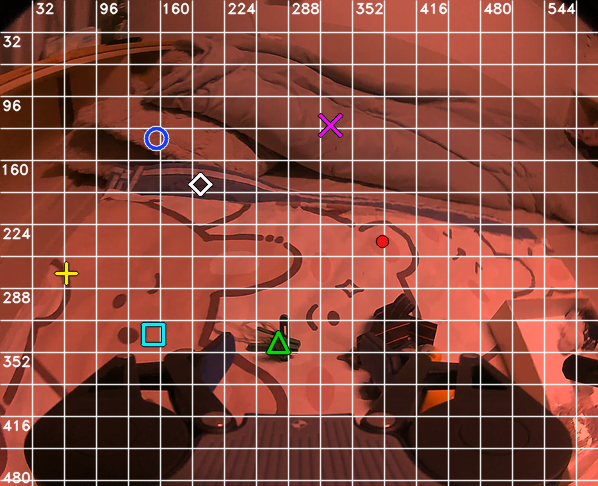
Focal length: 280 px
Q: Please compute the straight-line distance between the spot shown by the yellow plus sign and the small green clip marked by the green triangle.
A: 28.5 cm
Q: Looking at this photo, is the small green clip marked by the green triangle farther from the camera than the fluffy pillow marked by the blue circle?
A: nope
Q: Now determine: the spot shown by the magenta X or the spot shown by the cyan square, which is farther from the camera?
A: the spot shown by the magenta X
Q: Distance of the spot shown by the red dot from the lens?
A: 40.9 cm
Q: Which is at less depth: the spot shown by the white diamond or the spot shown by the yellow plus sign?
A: the spot shown by the yellow plus sign
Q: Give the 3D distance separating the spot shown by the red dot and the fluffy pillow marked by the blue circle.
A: 43.1 cm
